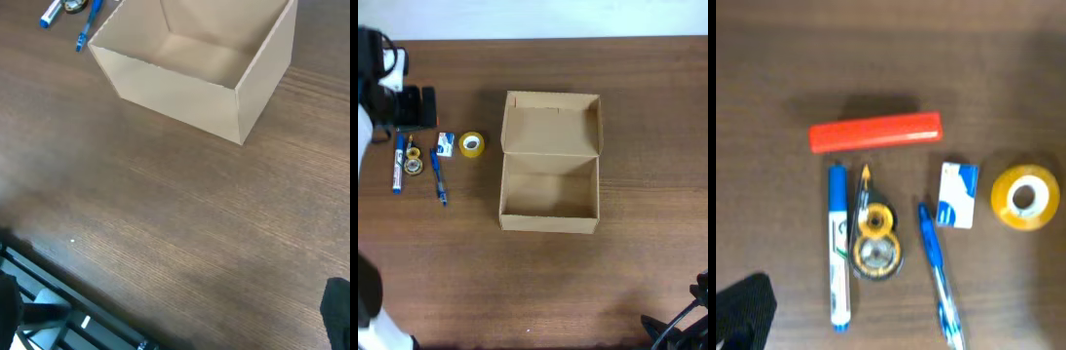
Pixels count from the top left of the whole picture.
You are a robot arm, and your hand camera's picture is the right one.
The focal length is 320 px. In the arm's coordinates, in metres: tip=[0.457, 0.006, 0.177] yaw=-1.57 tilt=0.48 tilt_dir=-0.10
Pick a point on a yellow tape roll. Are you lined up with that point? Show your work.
Yellow tape roll: at (1025, 195)
Going straight down, the gripper lands at: (919, 218)
Offset right in the picture ~ 0.098 m
Offset up in the picture ~ 0.020 m
Picture right, in the arm's axes = (cos(yaw), sin(yaw)) = (cos(-1.57), sin(-1.57)) = (0.001, -1.000)
Picture up, in the arm's axes = (-sin(yaw), cos(yaw)) = (1.000, 0.001)
Move = offset right * picture right + offset up * picture up = 0.098 * (0.001, -1.000) + 0.020 * (1.000, 0.001) = (0.020, -0.098) m
Target = tip + move = (0.457, 0.006) + (0.020, -0.098) = (0.477, -0.092) m
Length of the move = sqrt(0.020**2 + (-0.098)**2) = 0.100 m
Lined up (within 0.02 m)? 0.100 >= 0.02, so no
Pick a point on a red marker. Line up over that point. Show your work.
Red marker: at (874, 133)
Going straight down, the gripper lands at: (919, 218)
Offset right in the picture ~ -0.036 m
Offset up in the picture ~ 0.070 m
Picture right, in the arm's axes = (cos(yaw), sin(yaw)) = (cos(-1.57), sin(-1.57)) = (0.001, -1.000)
Picture up, in the arm's axes = (-sin(yaw), cos(yaw)) = (1.000, 0.001)
Move = offset right * picture right + offset up * picture up = -0.036 * (0.001, -1.000) + 0.070 * (1.000, 0.001) = (0.070, 0.036) m
Target = tip + move = (0.457, 0.006) + (0.070, 0.036) = (0.527, 0.042) m
Length of the move = sqrt(0.070**2 + 0.036**2) = 0.079 m
Lined up before the move (within 0.02 m)? 0.079 >= 0.02, so no
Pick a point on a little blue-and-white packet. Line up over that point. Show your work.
Little blue-and-white packet: at (958, 194)
Going straight down, the gripper lands at: (919, 218)
Offset right in the picture ~ 0.033 m
Offset up in the picture ~ 0.021 m
Picture right, in the arm's axes = (cos(yaw), sin(yaw)) = (cos(-1.57), sin(-1.57)) = (0.001, -1.000)
Picture up, in the arm's axes = (-sin(yaw), cos(yaw)) = (1.000, 0.001)
Move = offset right * picture right + offset up * picture up = 0.033 * (0.001, -1.000) + 0.021 * (1.000, 0.001) = (0.021, -0.033) m
Target = tip + move = (0.457, 0.006) + (0.021, -0.033) = (0.478, -0.027) m
Length of the move = sqrt(0.021**2 + (-0.033)**2) = 0.039 m
Lined up before the move (within 0.02 m)? 0.039 >= 0.02, so no
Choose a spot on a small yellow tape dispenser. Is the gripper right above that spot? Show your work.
Small yellow tape dispenser: at (874, 241)
Going straight down, the gripper lands at: (919, 218)
Offset right in the picture ~ -0.038 m
Offset up in the picture ~ -0.019 m
Picture right, in the arm's axes = (cos(yaw), sin(yaw)) = (cos(-1.57), sin(-1.57)) = (0.001, -1.000)
Picture up, in the arm's axes = (-sin(yaw), cos(yaw)) = (1.000, 0.001)
Move = offset right * picture right + offset up * picture up = -0.038 * (0.001, -1.000) + (-0.019) * (1.000, 0.001) = (-0.019, 0.038) m
Target = tip + move = (0.457, 0.006) + (-0.019, 0.038) = (0.438, 0.044) m
Length of the move = sqrt((-0.019)**2 + 0.038**2) = 0.042 m
Lined up (within 0.02 m)? 0.042 >= 0.02, so no
